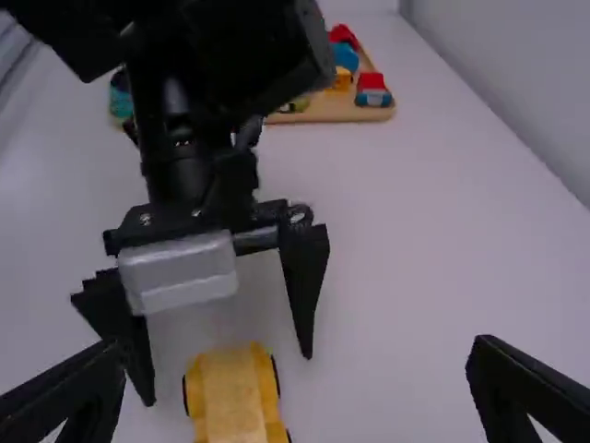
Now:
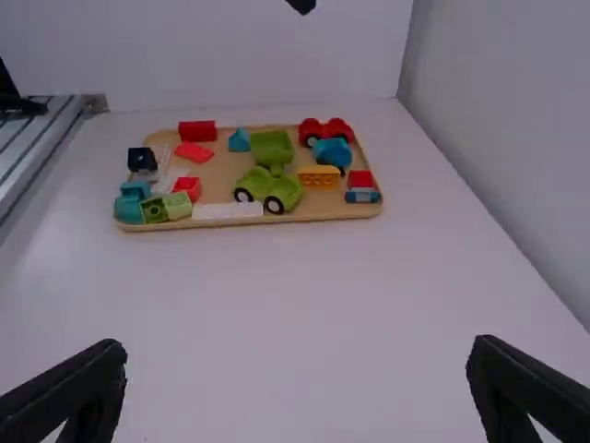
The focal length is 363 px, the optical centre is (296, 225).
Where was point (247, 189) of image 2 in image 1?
hidden
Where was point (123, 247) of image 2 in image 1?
[121, 143]
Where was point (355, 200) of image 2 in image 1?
[366, 103]
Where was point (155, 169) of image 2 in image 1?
hidden
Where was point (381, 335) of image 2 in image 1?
[402, 223]
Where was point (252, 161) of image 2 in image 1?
hidden
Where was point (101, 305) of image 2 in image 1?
[105, 196]
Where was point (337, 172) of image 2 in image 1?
[348, 74]
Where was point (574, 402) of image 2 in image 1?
on the gripper
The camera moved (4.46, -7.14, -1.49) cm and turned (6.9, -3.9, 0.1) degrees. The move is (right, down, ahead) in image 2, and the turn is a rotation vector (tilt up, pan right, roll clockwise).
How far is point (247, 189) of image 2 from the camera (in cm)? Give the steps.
In image 1: hidden, so can't triangulate
Depth by eye ~ 50.4 cm
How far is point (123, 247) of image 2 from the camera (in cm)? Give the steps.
In image 1: (121, 143)
Lens distortion: small
With the camera's turn undone = (121, 143) rotated by (-6.9, 3.9, -0.1) degrees = (153, 190)
Disparity in y = 190 - 247 = -57 px
Pixels from centre = 190 - 225 = -35 px
Depth = (focal length * move down - pixels from centre * move ahead) / disparity = (363 * (-7.14) - (-35) * (-1.49)) / (-57) = (-2591.82 - 52.15) / (-57) = -2643.97 / (-57) = 46.4 cm
